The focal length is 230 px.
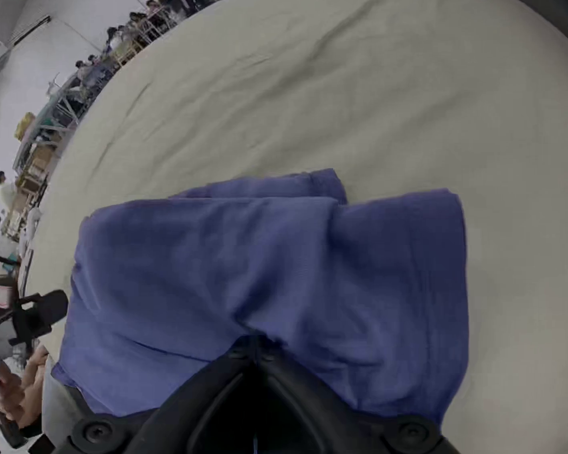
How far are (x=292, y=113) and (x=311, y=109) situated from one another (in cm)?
1.5

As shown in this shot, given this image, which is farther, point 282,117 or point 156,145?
point 156,145

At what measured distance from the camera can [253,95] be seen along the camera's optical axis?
0.197 meters

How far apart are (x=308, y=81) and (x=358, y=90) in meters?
0.047

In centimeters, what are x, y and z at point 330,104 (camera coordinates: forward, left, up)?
(15.8, -3.7, 9.3)

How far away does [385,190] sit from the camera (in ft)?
0.392

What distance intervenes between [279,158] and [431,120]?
0.360 feet

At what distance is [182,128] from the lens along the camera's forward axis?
8.81 inches

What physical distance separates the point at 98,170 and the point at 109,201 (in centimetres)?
14.3

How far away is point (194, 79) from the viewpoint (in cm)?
27.7

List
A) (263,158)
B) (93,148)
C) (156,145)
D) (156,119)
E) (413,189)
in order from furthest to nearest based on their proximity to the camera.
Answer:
(93,148), (156,119), (156,145), (263,158), (413,189)

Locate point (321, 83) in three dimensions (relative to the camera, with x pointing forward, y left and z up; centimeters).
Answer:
(17.1, -3.5, 12.2)

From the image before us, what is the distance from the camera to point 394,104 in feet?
0.453

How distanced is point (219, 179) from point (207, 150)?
0.044 metres

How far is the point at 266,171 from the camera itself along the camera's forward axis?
153mm

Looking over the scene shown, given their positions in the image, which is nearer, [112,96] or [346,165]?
[346,165]

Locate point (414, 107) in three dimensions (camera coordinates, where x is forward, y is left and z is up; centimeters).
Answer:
(13.2, -9.3, 8.4)

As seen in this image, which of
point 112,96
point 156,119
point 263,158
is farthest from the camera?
point 112,96

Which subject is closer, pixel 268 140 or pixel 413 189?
pixel 413 189

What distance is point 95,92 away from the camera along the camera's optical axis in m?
4.165

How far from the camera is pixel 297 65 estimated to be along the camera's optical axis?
7.71 inches

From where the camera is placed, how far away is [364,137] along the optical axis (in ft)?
0.445

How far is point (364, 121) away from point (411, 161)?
0.044m
